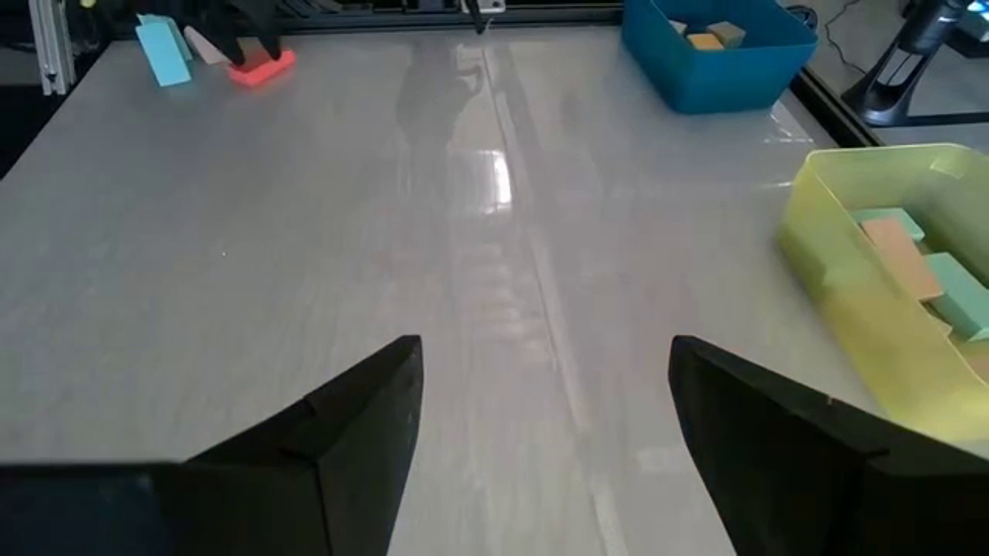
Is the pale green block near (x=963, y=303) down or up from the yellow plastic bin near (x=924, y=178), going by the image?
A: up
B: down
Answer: B
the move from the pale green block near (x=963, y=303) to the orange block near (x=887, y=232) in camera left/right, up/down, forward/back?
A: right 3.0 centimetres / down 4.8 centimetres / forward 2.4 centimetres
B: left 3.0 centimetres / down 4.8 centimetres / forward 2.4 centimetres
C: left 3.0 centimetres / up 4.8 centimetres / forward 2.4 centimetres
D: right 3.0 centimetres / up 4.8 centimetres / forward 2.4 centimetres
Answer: C
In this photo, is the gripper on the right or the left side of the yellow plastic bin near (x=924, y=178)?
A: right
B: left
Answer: B
